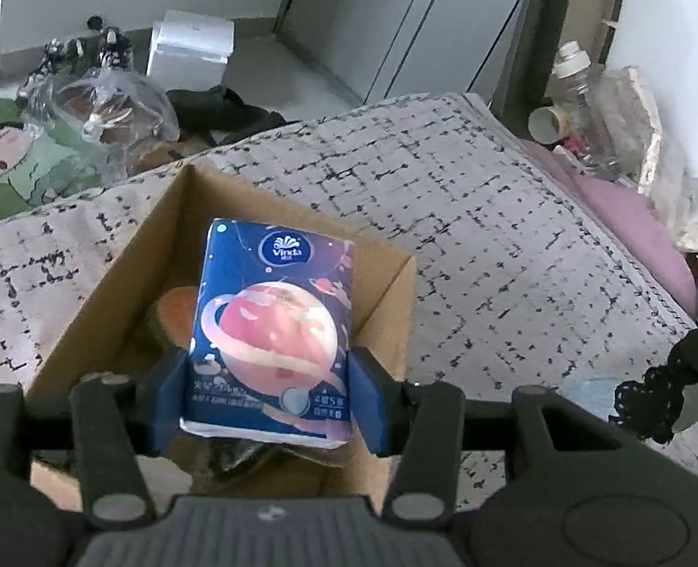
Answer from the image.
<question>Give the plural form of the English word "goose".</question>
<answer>Geese</answer>
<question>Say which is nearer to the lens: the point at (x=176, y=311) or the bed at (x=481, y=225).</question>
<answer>the point at (x=176, y=311)</answer>
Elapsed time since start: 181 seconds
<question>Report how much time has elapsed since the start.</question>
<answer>181 seconds have elapsed since the start.</answer>
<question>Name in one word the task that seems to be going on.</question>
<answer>Packing</answer>
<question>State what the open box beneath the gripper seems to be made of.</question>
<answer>Brown cardboard</answer>
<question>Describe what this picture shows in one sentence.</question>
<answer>A gripper holds a blue Vinda tissue packet with a pink planet design over an open box on a patterned cloth surface, with assorted items around it.</answer>
